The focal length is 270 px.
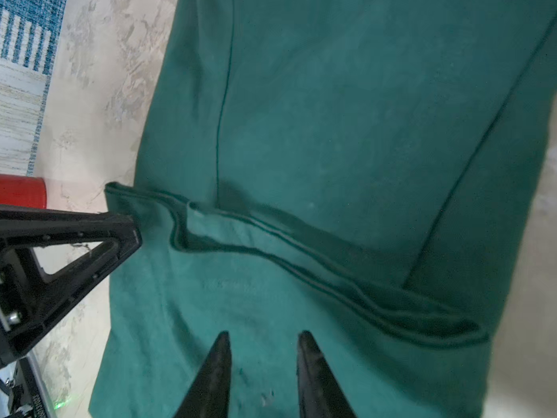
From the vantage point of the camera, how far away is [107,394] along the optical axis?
0.216 metres

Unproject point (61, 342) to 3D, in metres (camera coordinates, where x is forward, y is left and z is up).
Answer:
(0.327, 0.271, -0.156)

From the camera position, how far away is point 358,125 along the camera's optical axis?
0.123 m

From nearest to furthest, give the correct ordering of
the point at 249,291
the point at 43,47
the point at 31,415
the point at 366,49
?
the point at 366,49
the point at 249,291
the point at 31,415
the point at 43,47

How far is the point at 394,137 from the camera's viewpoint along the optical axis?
116 mm

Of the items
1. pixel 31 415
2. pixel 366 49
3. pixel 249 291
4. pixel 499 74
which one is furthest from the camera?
pixel 31 415

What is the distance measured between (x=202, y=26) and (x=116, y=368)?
0.249 meters

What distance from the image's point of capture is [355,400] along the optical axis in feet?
0.400

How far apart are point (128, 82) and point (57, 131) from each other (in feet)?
0.662

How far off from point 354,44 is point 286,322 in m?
0.129

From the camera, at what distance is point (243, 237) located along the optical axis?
0.146 metres

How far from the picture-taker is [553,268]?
9.9 centimetres

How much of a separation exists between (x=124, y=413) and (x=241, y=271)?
15.8 cm

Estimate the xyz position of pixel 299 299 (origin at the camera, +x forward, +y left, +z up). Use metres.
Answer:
(0.131, -0.010, -0.040)

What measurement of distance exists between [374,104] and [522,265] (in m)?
0.079

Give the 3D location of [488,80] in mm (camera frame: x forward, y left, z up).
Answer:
(101, -77, 44)

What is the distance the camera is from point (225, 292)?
0.495 ft

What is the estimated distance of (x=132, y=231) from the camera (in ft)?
0.530

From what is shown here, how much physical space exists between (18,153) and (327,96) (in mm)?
606

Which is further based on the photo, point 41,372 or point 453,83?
point 41,372

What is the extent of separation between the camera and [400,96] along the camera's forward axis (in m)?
0.114

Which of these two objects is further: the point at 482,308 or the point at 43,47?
the point at 43,47
